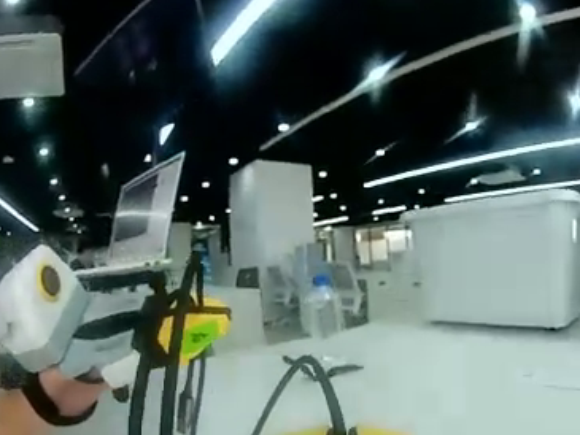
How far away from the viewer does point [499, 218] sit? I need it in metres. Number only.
0.571

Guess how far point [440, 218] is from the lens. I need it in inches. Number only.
27.2

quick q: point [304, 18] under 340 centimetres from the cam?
Yes.

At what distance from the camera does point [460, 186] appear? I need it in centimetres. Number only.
461.3

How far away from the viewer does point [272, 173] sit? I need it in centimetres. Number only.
520.1

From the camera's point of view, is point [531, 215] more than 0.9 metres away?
No.

